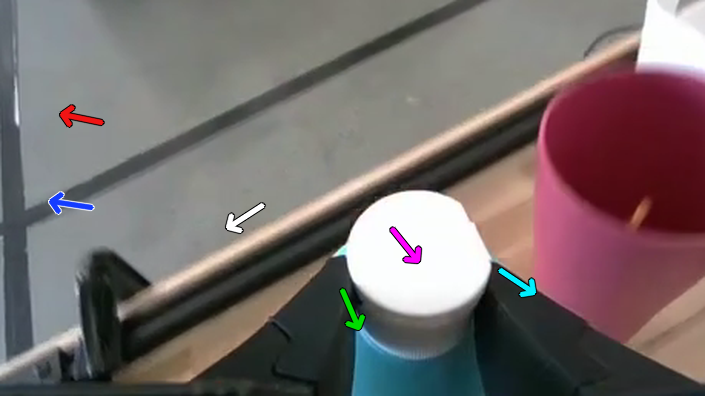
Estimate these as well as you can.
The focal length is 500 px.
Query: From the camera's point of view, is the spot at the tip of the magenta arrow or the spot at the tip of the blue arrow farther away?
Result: the spot at the tip of the blue arrow
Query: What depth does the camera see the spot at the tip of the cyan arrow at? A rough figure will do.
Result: 88 mm
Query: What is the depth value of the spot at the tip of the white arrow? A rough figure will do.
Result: 1404 mm
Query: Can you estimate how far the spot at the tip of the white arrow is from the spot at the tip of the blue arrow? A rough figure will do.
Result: 644 mm
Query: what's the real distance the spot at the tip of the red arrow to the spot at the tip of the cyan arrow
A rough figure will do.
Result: 2077 mm
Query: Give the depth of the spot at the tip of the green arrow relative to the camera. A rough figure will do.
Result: 99 mm
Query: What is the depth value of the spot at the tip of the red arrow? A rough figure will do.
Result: 1828 mm
